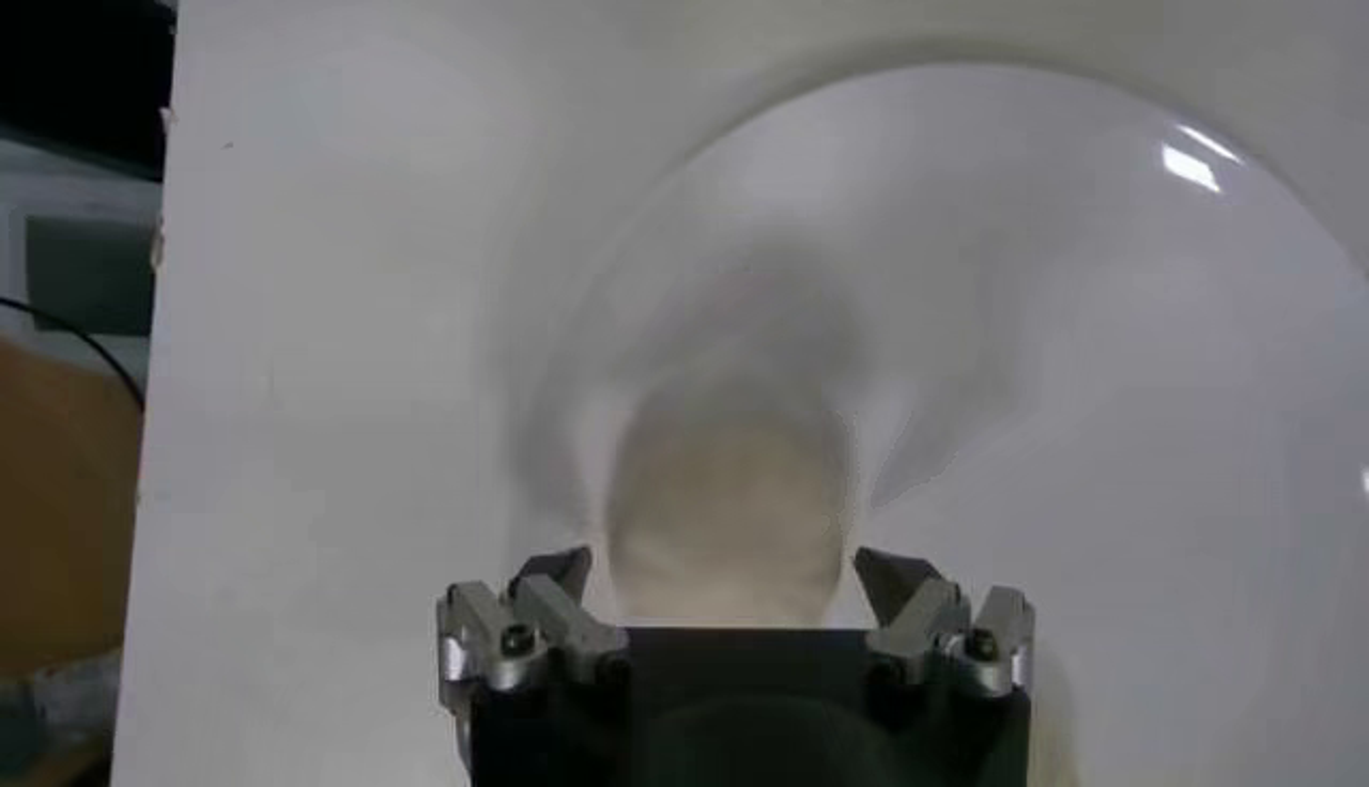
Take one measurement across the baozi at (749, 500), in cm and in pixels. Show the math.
Physical span ~ 8.9 cm
Opposite edges: (606, 498), (854, 503)
Span in pixels = sqrt((854 - 606)**2 + (503 - 498)**2) = 248 px
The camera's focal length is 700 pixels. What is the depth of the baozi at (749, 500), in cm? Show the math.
Depth = focal length * physical span / span in pixels = 700 * 8.9 / 248 = 25.1 cm
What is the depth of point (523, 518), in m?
0.23
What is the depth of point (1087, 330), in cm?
25.0
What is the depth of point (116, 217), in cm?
72.5
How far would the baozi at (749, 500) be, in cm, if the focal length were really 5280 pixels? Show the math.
Depth = focal length * physical span / span in pixels = 5280 * 8.9 / 248 = 189.5 cm
